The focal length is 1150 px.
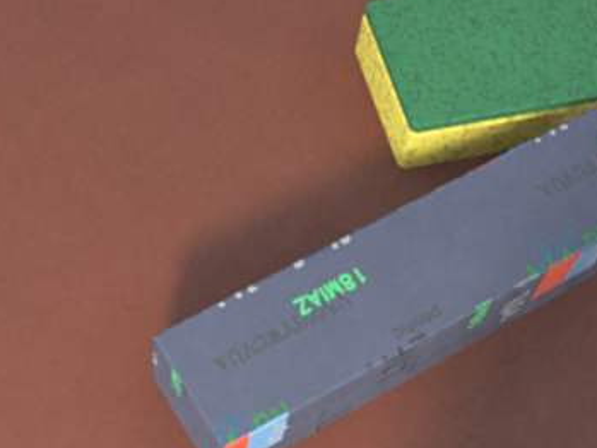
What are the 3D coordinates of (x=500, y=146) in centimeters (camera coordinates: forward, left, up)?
(49.0, -8.2, 3.2)

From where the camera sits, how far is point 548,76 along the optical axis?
1.569ft

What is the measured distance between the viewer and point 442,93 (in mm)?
469

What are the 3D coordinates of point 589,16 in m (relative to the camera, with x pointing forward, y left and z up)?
(0.496, -0.119, 0.086)

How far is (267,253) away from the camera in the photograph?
46.0 centimetres

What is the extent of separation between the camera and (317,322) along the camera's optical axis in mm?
403

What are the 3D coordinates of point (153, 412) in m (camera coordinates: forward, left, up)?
(0.420, 0.053, -0.070)

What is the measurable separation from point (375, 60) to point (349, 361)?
0.488ft

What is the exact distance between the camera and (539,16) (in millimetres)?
494

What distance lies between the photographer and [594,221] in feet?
1.431

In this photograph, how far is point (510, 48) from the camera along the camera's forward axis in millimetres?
484

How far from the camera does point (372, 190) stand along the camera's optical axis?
0.480 m

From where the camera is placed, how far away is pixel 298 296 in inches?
16.04
